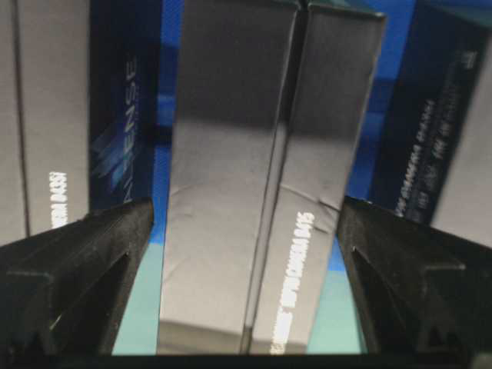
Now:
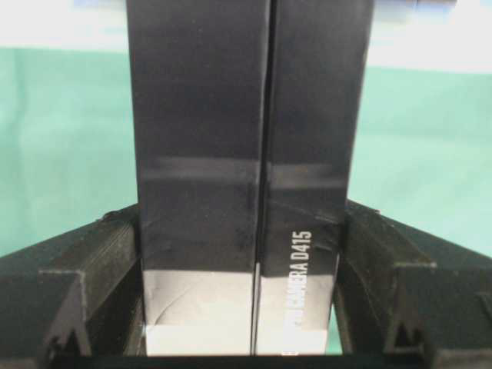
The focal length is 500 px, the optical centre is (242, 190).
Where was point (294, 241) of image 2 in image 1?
moved
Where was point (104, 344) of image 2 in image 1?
on the gripper
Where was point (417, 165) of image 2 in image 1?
out of view
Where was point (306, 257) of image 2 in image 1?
moved
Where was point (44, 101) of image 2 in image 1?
out of view
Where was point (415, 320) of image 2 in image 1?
on the gripper
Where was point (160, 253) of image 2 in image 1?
moved
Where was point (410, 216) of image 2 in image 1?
out of view
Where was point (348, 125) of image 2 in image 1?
moved
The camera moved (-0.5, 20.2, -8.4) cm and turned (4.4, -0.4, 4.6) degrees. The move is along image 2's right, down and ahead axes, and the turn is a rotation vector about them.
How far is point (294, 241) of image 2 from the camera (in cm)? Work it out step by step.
Match in image 1: it moved, so can't triangulate
Depth by eye: about 12.5 cm
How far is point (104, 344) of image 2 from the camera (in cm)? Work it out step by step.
Match in image 1: it moves with the camera, so can't triangulate
Depth by eye: about 11.8 cm
